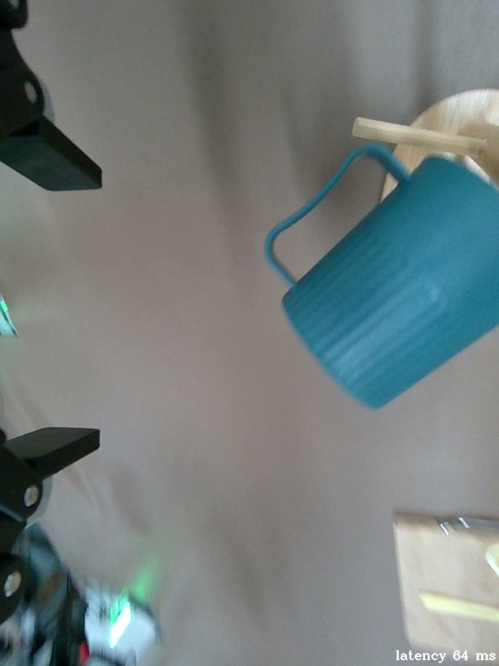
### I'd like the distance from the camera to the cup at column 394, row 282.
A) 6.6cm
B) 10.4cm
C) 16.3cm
C)

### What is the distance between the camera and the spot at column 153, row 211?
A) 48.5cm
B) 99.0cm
A)

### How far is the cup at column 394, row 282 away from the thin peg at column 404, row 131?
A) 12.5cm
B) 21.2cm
A)

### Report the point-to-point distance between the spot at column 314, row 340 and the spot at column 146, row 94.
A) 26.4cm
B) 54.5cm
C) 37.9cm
C)

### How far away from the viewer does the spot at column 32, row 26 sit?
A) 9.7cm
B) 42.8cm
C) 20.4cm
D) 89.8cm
B)

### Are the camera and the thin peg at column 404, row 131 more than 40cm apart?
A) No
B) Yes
A)

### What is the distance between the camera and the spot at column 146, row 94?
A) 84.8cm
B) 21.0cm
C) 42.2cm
C)

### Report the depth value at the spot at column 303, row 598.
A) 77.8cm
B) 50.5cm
A)

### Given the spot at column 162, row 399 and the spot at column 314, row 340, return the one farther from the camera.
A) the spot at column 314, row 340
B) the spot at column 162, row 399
B)

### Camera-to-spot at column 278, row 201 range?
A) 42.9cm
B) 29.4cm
A)

